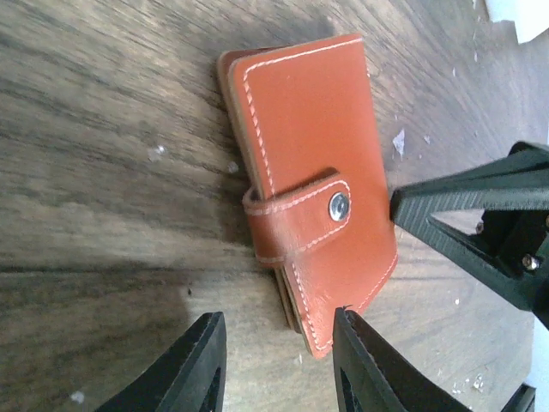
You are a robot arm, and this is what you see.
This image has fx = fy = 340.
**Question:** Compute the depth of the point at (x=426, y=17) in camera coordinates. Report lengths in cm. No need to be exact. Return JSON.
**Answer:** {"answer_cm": 21}

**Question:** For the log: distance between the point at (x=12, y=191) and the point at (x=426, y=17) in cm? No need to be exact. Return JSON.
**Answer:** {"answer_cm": 24}

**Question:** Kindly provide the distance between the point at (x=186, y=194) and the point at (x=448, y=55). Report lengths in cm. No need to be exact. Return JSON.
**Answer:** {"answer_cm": 24}

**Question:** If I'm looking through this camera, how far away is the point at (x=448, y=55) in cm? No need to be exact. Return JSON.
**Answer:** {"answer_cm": 25}

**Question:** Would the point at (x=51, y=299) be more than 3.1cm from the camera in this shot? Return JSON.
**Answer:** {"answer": true}

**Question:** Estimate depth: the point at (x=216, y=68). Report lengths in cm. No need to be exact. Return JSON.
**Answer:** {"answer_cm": 10}

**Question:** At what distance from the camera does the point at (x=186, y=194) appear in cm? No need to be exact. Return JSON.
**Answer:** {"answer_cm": 10}

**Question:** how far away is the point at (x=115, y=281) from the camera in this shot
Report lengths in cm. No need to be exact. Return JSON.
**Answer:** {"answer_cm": 8}

